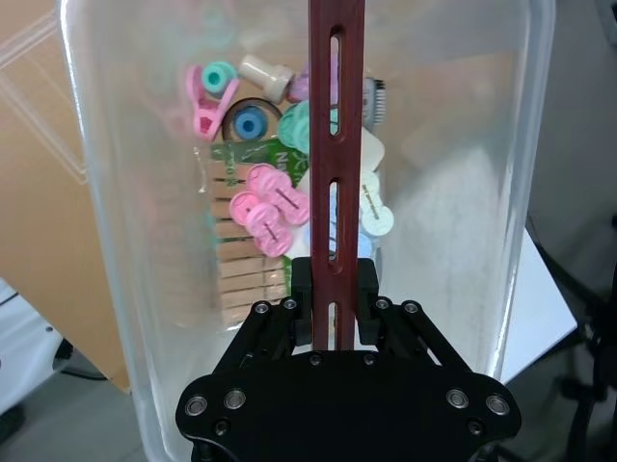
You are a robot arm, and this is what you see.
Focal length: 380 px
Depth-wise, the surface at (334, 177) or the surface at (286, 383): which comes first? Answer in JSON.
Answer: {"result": "surface at (286, 383)"}
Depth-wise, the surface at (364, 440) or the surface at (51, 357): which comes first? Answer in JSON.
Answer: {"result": "surface at (364, 440)"}
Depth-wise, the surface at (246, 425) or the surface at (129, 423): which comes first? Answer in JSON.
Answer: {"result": "surface at (246, 425)"}
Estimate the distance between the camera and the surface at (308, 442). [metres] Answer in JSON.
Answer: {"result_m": 0.097}
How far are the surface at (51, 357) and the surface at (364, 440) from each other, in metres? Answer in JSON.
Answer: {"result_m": 0.791}
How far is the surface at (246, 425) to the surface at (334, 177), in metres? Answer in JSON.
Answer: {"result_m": 0.092}
